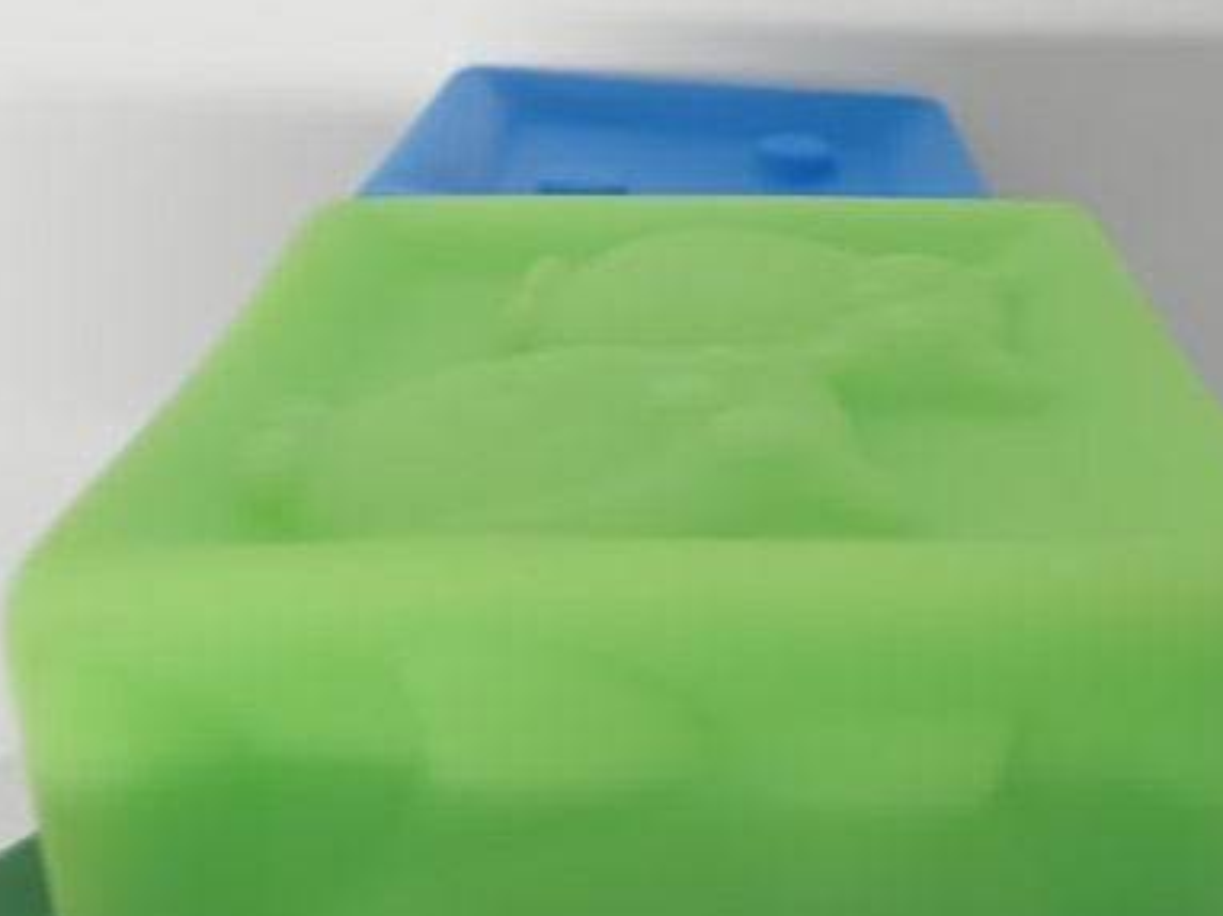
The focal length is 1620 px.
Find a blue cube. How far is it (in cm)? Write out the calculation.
Location: (504, 126)
Opposite edges: (411, 131), (959, 134)
Size in the image = sqrt((959 - 411)^2 + (134 - 131)^2) = 548 px
Real size ≈ 5.5 cm
Distance = focal length * real size / size in the image = 1620 * 5.5 / 548 = 16.3 cm
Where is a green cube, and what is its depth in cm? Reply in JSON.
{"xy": [609, 590], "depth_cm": 6.9}
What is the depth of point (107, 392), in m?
0.186
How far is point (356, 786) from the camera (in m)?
0.071
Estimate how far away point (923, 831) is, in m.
0.073
